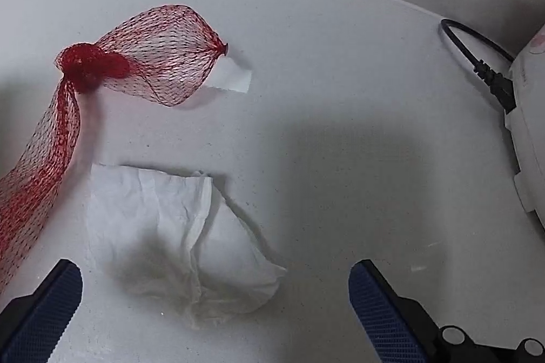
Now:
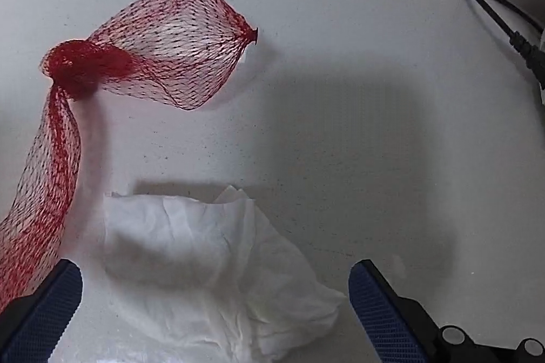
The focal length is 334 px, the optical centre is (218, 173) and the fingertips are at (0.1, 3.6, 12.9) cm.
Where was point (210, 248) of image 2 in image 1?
[171, 212]
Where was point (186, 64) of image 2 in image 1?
[168, 67]
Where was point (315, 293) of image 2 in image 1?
[258, 264]
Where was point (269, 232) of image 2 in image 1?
[223, 206]
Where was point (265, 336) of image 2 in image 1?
[213, 299]
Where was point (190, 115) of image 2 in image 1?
[170, 112]
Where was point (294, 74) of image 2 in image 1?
[263, 86]
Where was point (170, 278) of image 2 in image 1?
[137, 236]
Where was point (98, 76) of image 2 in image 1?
[100, 75]
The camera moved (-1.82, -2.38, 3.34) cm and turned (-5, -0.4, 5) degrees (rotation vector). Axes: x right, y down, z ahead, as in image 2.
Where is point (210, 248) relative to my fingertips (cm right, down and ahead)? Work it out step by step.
In image 1: (171, 212)
Lens distortion: small
Without the rotation = (171, 212) rotated by (5, 0.4, -5) degrees = (176, 187)
Shift in y = 187 - 248 = -61 px
Pixels from centre = 187 - 173 = 14 px
Depth = (focal length * move down - pixels from centre * move ahead) / shift = (334 * (-2.38) - 14 * 3.34) / (-61) = (-794.92 - 46.76) / (-61) = -841.68 / (-61) = 13.8 cm
Right of the camera = (x - centre x) * depth / focal length = (210 - 218) * 13.8 / 334 = -0.3 cm
Down from the camera = (y - centre y) * depth / focal length = (248 - 173) * 13.8 / 334 = 3.1 cm
Offset = (right, down, depth) - fingertips = (-0.3, 3.1, 13.8) - (0.1, 3.6, 12.9) = (-0.4, -0.5, 0.9) cm
Between the fingers? maybe
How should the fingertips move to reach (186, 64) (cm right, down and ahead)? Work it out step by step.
In image 1: (168, 67)
Lens distortion: small
Without the rotation = (168, 67) rotated by (5, 0.4, -5) degrees = (158, 39)
Shift in x = 158 - 186 = -28 px
Pixels from centre = 158 - 218 = -60 px
Depth = (focal length * move right - pixels from centre * move ahead) / shift = (334 * (-1.82) - (-60) * 3.34) / (-28) = (-607.88 - (-200.4)) / (-28) = -407.48 / (-28) = 14.6 cm
Right of the camera ~ -1.5 cm
Down from the camera ~ -5.0 cm
Offset = (right, down, depth) - fingertips = (-1.5, -5.0, 14.6) - (0.1, 3.6, 12.9) = (-1.6, -8.6, 1.7) cm
Between the fingers? no
